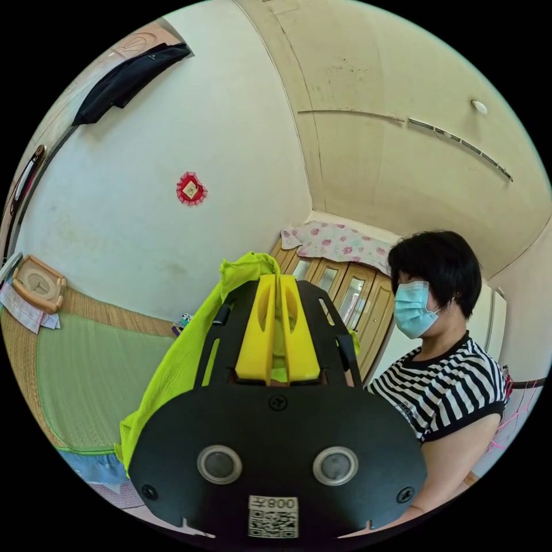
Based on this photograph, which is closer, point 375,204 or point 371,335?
point 371,335

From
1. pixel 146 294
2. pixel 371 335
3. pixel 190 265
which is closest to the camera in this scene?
pixel 146 294

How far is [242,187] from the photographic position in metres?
1.435

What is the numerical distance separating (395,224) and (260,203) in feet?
6.895

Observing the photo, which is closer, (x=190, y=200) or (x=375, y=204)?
(x=190, y=200)

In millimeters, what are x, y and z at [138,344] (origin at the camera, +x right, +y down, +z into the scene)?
(-765, 351, 647)

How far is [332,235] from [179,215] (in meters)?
1.910

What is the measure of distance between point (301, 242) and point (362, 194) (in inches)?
48.08

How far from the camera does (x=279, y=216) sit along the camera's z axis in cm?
217.3

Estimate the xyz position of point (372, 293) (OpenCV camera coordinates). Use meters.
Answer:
(1.215, 0.162, 1.848)

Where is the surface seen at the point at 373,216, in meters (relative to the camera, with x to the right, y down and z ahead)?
(1.572, -1.051, 2.254)

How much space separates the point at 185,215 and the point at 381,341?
2389 mm

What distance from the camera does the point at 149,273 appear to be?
3.358ft

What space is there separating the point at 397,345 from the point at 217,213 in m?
2.392

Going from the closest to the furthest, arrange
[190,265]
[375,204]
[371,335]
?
[190,265]
[371,335]
[375,204]

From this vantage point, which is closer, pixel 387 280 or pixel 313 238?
pixel 387 280

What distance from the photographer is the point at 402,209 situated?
1.766m

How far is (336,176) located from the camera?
2.010 m

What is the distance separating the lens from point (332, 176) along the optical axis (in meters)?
2.050

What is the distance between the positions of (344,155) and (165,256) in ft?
7.670

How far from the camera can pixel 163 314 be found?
3.934ft

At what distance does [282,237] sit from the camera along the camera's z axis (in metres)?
2.313

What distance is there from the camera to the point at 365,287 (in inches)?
74.77
